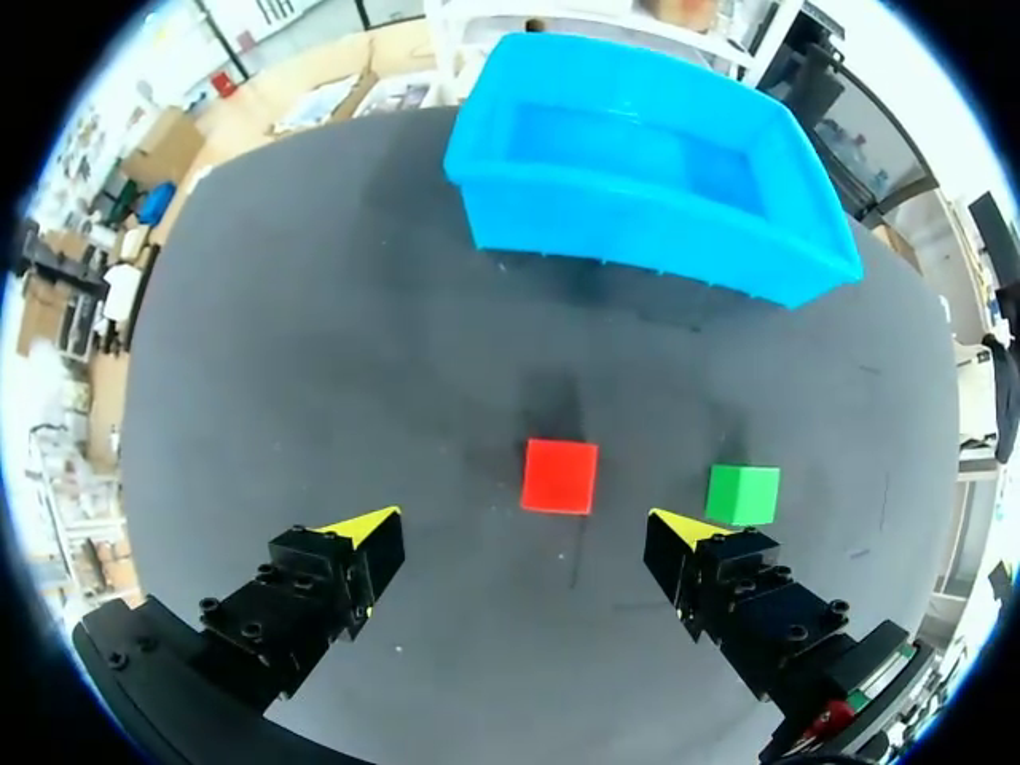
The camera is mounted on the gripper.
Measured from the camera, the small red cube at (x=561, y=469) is 5.4 in away.
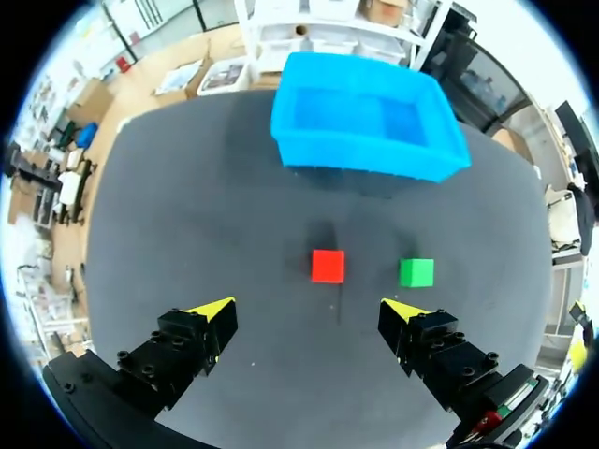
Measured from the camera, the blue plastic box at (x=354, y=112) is 9.8 in away.
